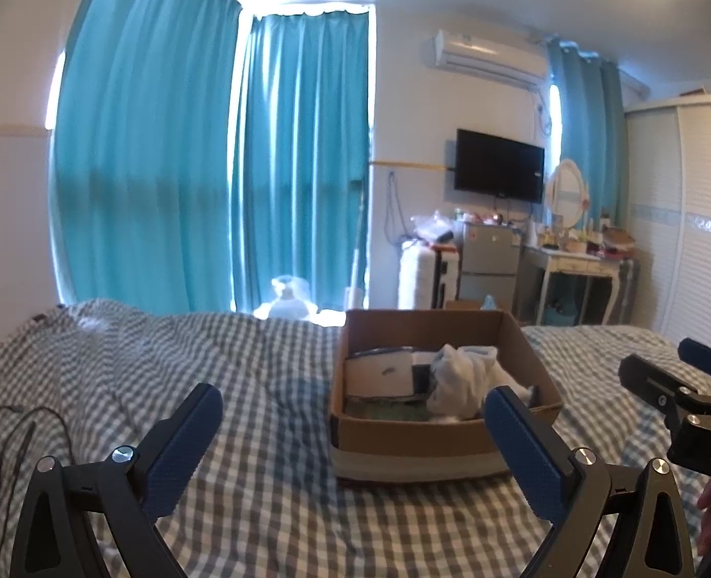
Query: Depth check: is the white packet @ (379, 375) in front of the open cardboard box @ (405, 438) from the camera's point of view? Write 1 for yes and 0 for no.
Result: 0
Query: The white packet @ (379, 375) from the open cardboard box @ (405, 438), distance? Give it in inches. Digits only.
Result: 3.1
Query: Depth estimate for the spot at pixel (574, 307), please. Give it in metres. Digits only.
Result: 1.893
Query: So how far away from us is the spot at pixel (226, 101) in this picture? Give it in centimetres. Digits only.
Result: 160.9
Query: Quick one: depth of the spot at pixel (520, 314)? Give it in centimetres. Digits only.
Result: 208.6
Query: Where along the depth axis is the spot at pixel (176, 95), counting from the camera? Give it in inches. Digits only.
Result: 42.7
